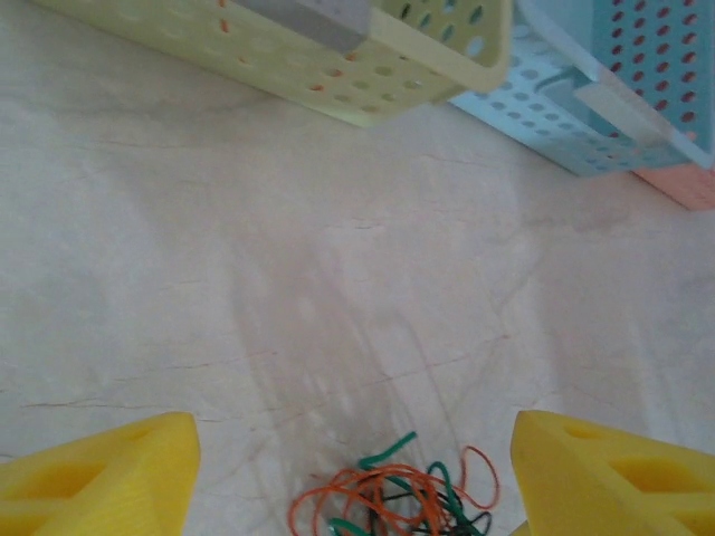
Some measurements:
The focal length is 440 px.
Estimate depth: point (156, 275). No need to be exact.
Answer: 7 in
How far would I have to move to get from point (339, 17) to point (629, 151) in a straight line? No need to be exact.
Answer: 9 in
I want to know how far point (554, 488) is from the camera. No need to be exact.
Answer: 3 in
what's the gap in depth from point (104, 509) to point (629, 151)
No need to be exact.
Answer: 9 in
Next, the distance between point (267, 411) and point (554, 488). No need to be exact.
Answer: 5 in
Which is the more faraway one, point (267, 411) or point (339, 17)?
Answer: point (267, 411)
i need the depth for point (536, 54)
No need to be exact.
Answer: 8 in
